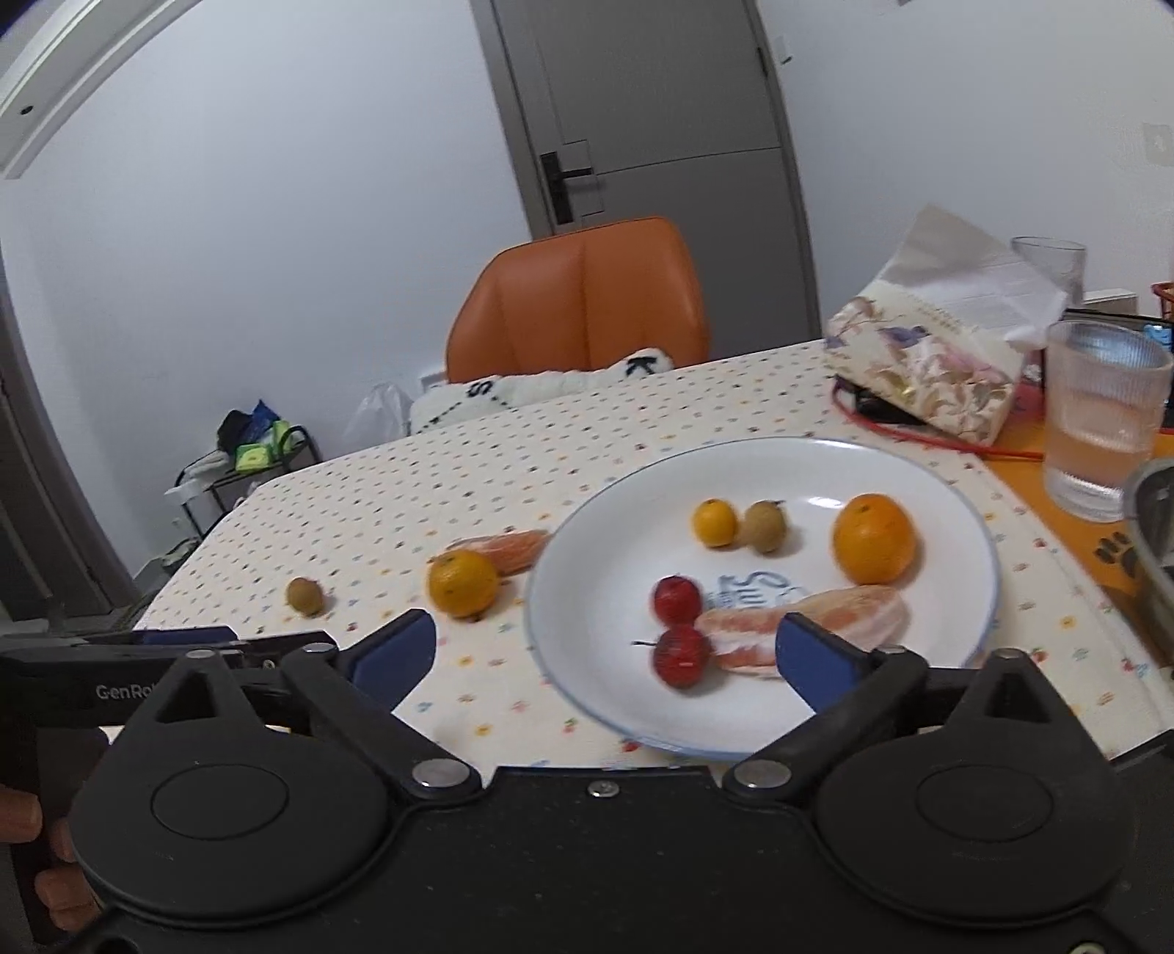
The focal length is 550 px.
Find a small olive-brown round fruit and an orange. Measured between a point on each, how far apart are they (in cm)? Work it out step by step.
Small olive-brown round fruit: at (764, 525), depth: about 26.5 cm
Orange: at (874, 538), depth: about 21.9 cm
Offset in the image plane: about 3.8 cm
Depth offset = 26.5 - 21.9 = 4.6 cm
Total distance = sqrt(offset in the image plane^2 + depth offset^2) = sqrt(3.8^2 + 4.6^2) = 6.0 cm
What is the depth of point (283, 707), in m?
0.074
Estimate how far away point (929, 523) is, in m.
0.228
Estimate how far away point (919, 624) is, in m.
0.197
